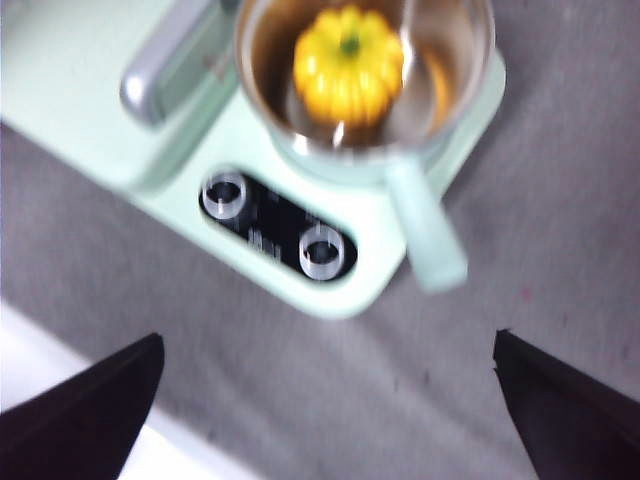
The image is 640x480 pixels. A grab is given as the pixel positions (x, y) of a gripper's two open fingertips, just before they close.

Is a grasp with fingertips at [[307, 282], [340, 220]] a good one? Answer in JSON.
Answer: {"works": false, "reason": "blocked"}

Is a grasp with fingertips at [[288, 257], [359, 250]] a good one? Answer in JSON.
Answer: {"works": true}

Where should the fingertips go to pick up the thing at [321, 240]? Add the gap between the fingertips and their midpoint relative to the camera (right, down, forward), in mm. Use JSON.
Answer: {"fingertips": [[288, 252], [359, 250]], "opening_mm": 53, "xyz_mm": [-3, 10, 335]}

